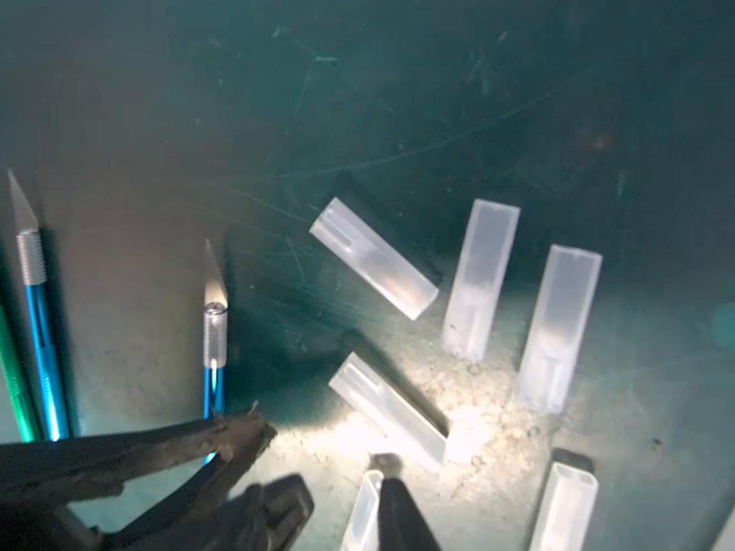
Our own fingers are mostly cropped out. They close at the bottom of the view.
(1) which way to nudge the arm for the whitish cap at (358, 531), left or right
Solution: Right
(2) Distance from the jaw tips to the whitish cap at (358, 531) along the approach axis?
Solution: 3.5 centimetres
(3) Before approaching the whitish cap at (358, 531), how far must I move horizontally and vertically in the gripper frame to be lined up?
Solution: Right: 1.4 centimetres / down: 5.7 centimetres
